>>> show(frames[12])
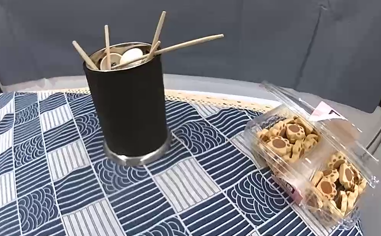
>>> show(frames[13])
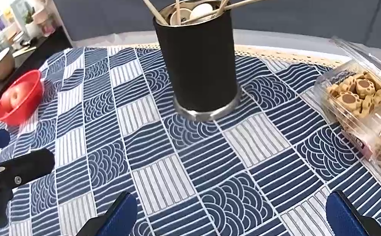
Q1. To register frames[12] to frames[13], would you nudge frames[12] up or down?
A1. Up

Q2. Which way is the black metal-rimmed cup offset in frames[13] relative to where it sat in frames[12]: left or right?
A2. Right

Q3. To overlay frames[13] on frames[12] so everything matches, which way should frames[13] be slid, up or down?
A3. Down

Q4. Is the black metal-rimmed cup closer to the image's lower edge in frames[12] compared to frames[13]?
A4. Yes

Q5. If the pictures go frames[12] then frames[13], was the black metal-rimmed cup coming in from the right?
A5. No

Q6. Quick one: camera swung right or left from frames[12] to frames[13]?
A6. Left

